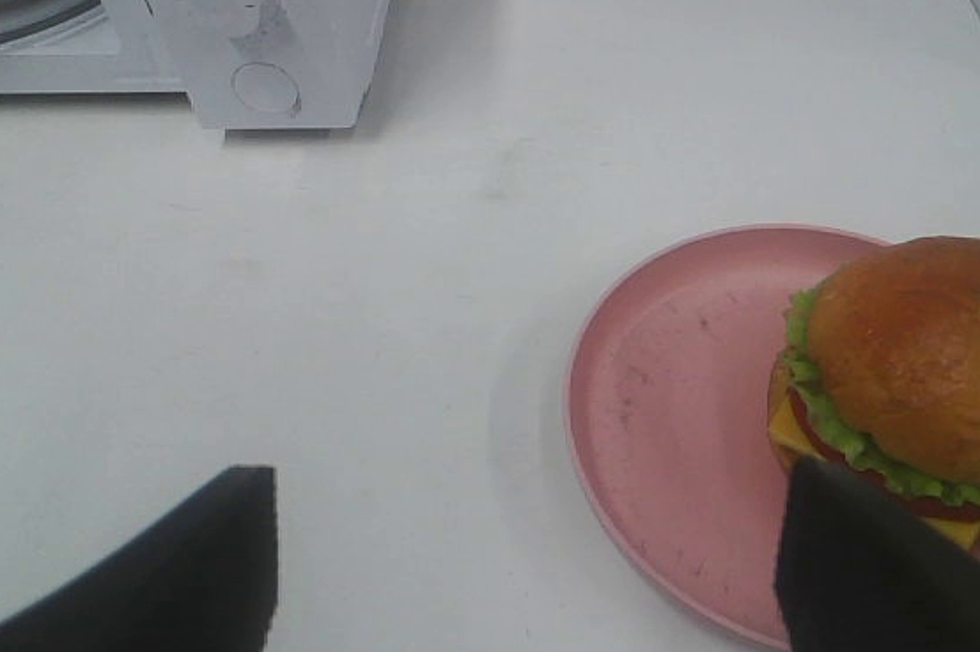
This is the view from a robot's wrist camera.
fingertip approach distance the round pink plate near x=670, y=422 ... 25 centimeters
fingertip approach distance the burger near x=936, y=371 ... 17 centimeters
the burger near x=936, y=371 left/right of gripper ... right
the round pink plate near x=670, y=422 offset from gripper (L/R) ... right by 7 centimeters
